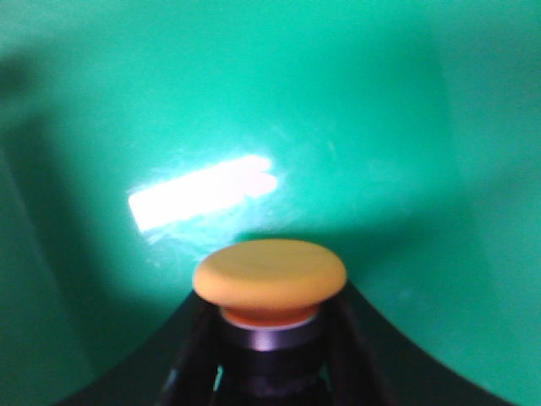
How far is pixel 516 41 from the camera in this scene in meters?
0.119

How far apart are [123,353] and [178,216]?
0.165 feet

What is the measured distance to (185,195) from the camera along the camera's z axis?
13.3cm

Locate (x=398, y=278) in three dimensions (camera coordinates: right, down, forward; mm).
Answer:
(40, 26, 129)

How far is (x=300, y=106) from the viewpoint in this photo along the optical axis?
127 millimetres

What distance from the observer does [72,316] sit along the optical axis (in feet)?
0.456

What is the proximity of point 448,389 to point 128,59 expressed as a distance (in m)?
0.120

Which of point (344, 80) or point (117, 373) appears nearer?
point (117, 373)

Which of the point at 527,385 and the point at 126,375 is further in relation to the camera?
the point at 527,385

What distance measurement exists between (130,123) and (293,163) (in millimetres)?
53

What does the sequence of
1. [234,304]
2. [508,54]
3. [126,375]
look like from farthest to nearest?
[508,54] > [234,304] > [126,375]

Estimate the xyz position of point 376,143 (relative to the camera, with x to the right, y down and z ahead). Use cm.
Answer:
(3.3, -1.5, 12.5)

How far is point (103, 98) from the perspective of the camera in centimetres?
13.2

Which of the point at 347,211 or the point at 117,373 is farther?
the point at 347,211

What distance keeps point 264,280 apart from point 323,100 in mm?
60

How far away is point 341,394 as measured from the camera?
0.270 ft

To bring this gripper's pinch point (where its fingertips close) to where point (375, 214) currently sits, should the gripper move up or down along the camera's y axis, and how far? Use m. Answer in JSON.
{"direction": "up", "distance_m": 0.025}

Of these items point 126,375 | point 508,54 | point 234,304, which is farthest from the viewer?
point 508,54

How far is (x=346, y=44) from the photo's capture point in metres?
0.123

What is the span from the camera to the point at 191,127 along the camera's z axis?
0.131 metres

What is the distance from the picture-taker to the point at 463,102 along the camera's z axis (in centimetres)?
12.2

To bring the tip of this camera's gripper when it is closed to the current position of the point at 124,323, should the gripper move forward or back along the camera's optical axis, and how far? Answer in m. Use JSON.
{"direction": "forward", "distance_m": 0.023}

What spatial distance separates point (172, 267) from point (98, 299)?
28mm

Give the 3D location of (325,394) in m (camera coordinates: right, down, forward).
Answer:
(0.013, 0.046, 0.096)

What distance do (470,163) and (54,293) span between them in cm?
13.7

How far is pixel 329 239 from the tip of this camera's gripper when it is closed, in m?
0.027

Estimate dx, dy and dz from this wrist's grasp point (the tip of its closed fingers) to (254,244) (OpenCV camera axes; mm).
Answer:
(-7, -17, 1)
